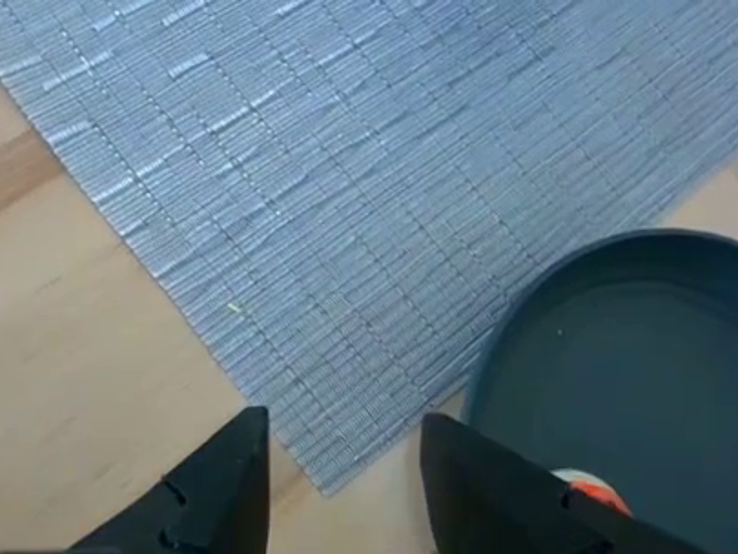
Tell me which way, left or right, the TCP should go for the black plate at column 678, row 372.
right
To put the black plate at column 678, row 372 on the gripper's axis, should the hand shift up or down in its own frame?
down
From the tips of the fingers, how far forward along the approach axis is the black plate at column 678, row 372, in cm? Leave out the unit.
13.9
